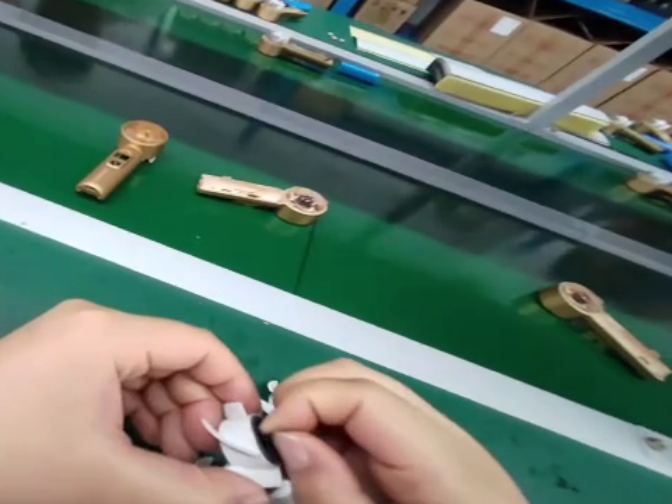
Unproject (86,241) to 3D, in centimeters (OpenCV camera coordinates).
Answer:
(-16.5, -0.8, 26.7)

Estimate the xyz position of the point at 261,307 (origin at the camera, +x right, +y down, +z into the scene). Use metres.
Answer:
(-0.051, 0.053, 0.316)

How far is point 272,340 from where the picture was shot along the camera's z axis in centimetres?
30.5

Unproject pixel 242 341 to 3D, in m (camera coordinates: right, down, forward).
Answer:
(-0.059, 0.080, 0.293)

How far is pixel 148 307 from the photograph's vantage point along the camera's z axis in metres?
0.268

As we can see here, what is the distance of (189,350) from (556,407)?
34.9 cm

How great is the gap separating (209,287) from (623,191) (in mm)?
883

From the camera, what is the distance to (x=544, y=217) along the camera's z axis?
68.2 cm

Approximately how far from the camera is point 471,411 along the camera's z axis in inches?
14.42

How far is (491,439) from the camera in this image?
0.364 metres

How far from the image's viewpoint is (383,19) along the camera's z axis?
224.6 centimetres

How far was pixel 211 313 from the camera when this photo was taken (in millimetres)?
292

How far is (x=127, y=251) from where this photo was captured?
279mm

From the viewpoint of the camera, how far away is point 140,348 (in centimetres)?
13.2
